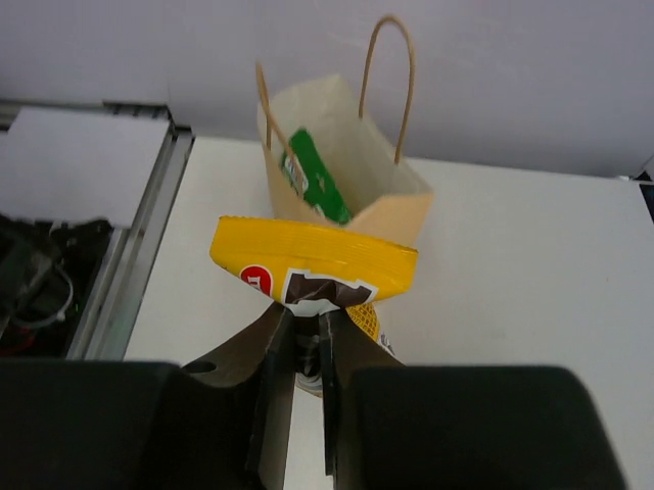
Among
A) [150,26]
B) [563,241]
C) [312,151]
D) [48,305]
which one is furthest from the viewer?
[563,241]

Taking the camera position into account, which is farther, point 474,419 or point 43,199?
point 43,199

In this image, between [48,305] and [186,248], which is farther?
[186,248]

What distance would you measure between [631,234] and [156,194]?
654 millimetres

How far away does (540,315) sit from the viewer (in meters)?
0.48

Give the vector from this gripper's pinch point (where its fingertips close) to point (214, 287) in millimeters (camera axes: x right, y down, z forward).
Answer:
(-128, 26, 324)

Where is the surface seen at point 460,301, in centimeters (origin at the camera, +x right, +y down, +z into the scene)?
(16.1, 6.1, 48.3)

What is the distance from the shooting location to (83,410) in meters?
0.03

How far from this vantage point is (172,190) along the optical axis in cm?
54.8

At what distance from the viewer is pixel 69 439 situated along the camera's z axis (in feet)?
0.10

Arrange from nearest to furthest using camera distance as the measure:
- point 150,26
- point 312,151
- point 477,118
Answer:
1. point 312,151
2. point 150,26
3. point 477,118

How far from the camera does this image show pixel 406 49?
0.49 metres

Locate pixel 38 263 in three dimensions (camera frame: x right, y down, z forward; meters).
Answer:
(-0.263, 0.012, 0.360)

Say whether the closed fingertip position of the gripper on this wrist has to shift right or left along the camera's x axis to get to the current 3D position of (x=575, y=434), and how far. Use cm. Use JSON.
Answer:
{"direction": "right", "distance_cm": 2.5}

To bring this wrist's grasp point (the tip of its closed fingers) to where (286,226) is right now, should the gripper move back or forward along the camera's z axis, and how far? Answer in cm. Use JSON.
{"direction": "back", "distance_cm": 3.5}

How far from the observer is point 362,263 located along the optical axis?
11.3 centimetres

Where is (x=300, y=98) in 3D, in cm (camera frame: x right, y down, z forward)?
(-2.5, -14.5, 38.0)

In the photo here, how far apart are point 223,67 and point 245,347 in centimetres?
53.5

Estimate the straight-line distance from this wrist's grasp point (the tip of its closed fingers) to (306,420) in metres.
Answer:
0.30

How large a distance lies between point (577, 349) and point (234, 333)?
1.604 feet

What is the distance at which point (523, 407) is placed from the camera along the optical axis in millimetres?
32

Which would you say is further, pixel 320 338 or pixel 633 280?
pixel 633 280

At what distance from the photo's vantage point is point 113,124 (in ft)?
1.93

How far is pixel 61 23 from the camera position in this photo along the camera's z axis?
49.7 cm

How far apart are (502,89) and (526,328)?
311 millimetres

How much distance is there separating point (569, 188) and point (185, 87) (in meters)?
0.57

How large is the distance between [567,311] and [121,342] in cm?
52.7
